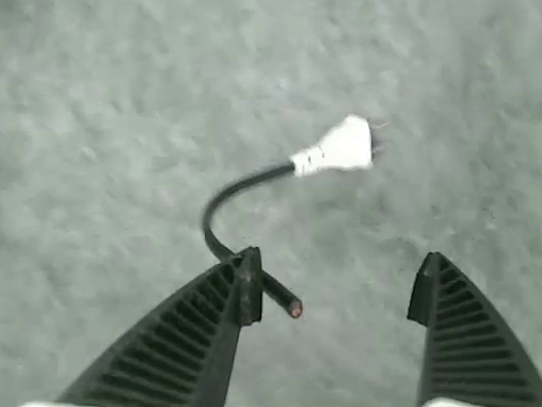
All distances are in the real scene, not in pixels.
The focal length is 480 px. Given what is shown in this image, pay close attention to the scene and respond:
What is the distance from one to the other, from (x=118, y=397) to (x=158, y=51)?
6.69 inches

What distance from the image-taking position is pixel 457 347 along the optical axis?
0.094m

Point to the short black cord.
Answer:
[212, 209]

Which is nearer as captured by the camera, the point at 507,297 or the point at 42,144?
the point at 42,144

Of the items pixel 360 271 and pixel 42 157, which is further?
pixel 360 271

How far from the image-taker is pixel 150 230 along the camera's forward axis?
22.8cm

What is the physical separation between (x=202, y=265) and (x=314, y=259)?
5.5 cm

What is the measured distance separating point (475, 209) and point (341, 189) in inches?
2.98

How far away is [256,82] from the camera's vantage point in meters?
0.227

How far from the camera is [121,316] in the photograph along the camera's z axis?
0.761ft

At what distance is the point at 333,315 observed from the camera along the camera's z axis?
250mm

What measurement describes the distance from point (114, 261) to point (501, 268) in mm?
202

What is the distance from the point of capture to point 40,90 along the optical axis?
0.689 feet

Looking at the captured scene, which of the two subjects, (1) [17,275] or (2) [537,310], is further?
(2) [537,310]

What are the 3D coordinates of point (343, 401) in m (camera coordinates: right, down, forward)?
(0.038, 0.103, 0.259)

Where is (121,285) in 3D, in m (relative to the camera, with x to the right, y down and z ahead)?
(-0.069, 0.038, 0.229)

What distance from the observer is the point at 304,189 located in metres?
0.238

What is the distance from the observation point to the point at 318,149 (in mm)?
237
